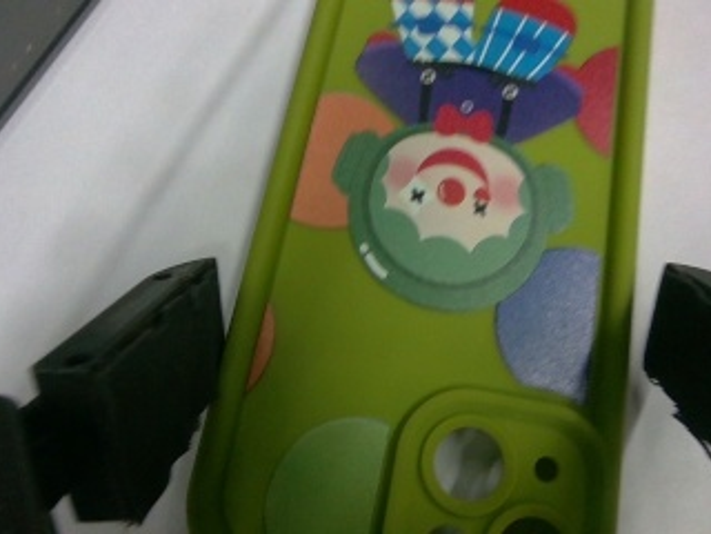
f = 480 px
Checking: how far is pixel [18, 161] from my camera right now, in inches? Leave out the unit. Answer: 4.5
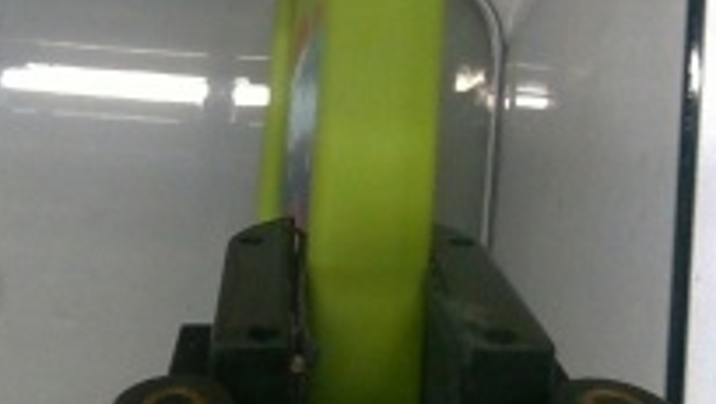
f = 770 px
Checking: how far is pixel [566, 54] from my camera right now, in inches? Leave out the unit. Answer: 6.9
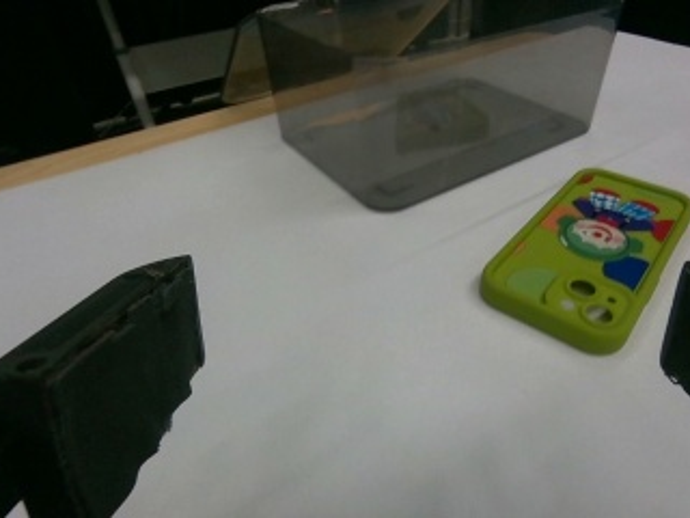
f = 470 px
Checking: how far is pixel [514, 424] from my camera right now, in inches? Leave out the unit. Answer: 7.3
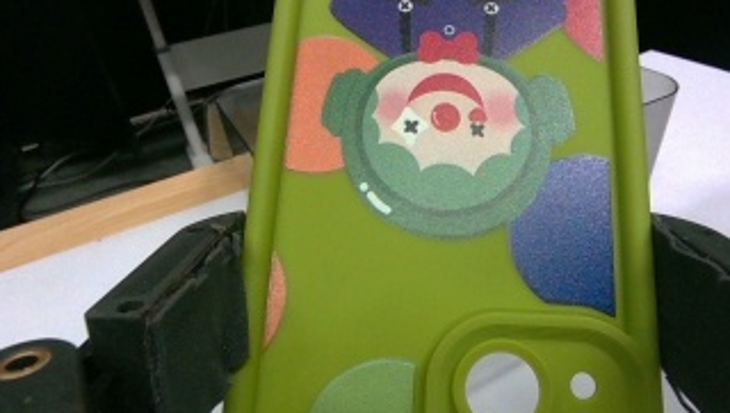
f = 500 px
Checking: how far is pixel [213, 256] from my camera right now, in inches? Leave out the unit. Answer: 3.0
